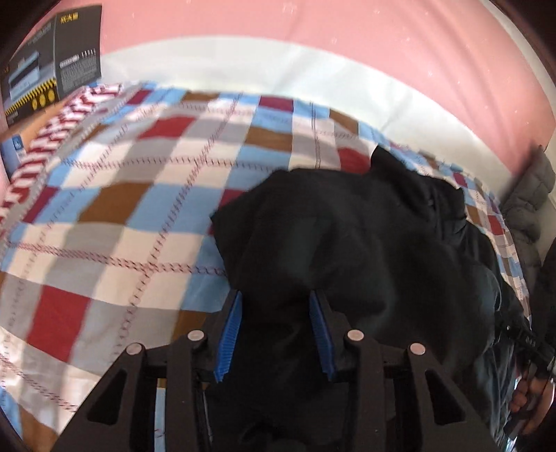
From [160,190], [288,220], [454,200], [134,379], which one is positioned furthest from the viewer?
[454,200]

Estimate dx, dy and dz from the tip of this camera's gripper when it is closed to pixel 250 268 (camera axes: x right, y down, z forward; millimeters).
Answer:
(-15, -16, 3)

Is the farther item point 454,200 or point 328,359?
point 454,200

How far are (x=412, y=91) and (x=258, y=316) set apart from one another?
1.919 ft

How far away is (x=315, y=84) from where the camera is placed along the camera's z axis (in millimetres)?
388

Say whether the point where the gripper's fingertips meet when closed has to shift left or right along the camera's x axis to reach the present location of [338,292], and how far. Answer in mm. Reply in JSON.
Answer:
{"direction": "right", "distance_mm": 41}

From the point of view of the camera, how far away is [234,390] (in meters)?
0.104

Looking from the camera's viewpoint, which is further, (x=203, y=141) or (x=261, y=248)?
(x=203, y=141)

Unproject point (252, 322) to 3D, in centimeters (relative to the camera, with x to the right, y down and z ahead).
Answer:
(-1.4, 5.2, 12.5)

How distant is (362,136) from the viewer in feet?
1.315

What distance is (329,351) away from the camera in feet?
0.232

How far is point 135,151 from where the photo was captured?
237 millimetres

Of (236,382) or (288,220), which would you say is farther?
(288,220)

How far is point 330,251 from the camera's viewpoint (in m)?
0.142

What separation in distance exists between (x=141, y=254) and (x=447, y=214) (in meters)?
0.406

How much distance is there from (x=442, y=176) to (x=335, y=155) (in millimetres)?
392

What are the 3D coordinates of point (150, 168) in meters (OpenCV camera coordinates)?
(-0.160, -0.091, 0.232)

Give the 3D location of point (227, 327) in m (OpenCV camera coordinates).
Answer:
(-0.020, 0.038, 0.085)

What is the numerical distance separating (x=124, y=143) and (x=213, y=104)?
0.179 meters

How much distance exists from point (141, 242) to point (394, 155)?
34.4 centimetres

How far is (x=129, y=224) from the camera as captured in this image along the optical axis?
0.189 meters

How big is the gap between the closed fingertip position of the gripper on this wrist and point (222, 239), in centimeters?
7.3

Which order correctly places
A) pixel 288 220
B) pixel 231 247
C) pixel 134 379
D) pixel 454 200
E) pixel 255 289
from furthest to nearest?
pixel 454 200 → pixel 231 247 → pixel 288 220 → pixel 255 289 → pixel 134 379

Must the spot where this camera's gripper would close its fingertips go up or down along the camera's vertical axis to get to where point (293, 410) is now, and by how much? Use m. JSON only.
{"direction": "down", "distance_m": 0.067}

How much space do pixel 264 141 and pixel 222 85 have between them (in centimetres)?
24.5

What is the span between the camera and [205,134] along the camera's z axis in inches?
11.01

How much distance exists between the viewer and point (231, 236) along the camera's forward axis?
0.176 m
